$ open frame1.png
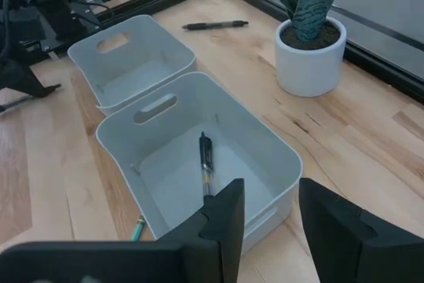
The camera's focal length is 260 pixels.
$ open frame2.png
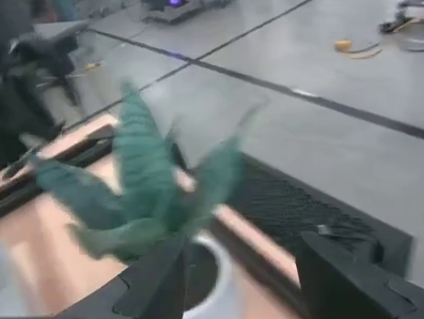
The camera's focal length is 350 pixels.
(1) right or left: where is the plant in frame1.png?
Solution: right
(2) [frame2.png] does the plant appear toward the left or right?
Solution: left
